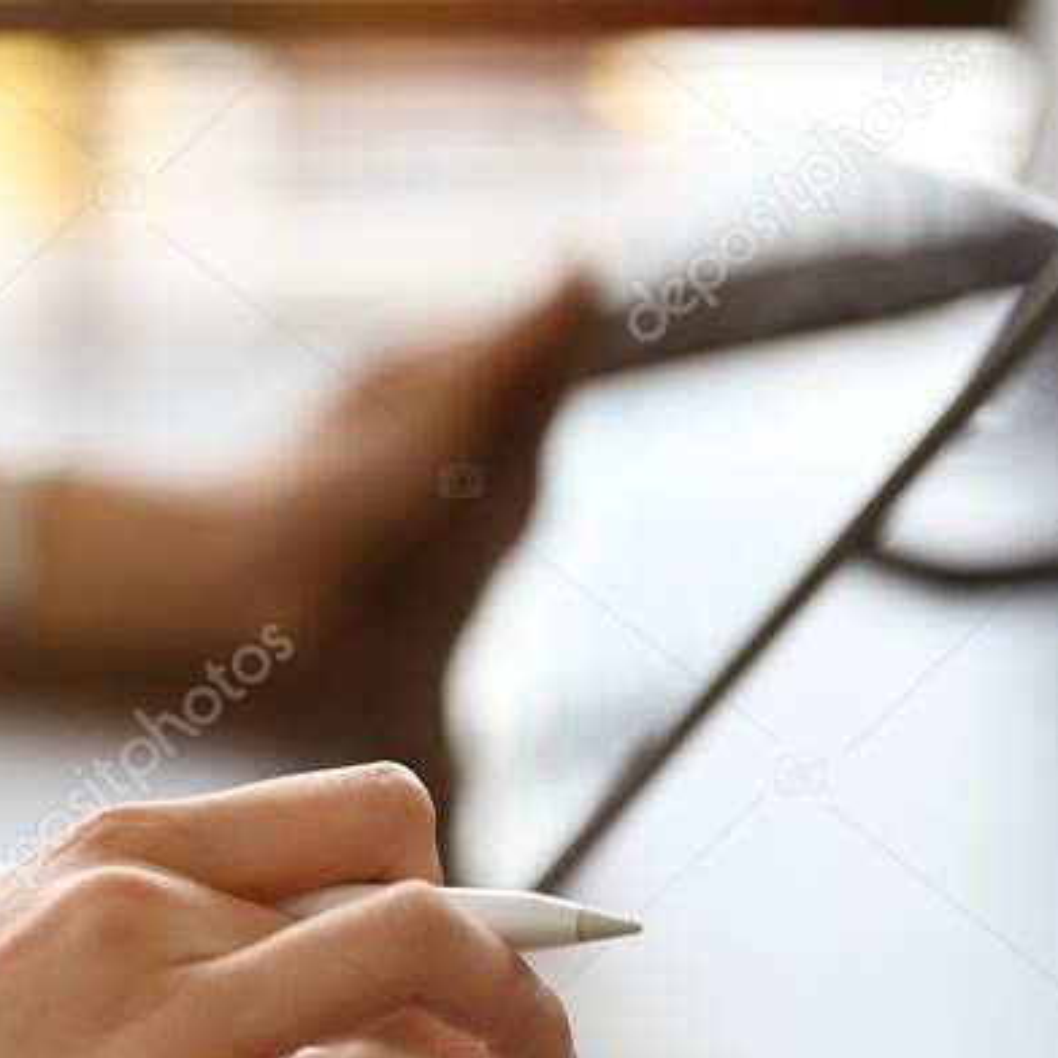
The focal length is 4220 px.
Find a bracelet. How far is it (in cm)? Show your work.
Location: (4, 550)
Endpoints: (1, 642), (4, 469)
Apparent size = sqrt((4 - 1)^2 + (642 - 469)^2) = 173 px
True size: about 4.2 cm
Depth = focal length * true size / apparent size = 4220 * 4.2 / 173 = 102.5 cm
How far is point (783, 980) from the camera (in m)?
0.79
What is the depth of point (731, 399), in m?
0.86
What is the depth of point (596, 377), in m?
0.92
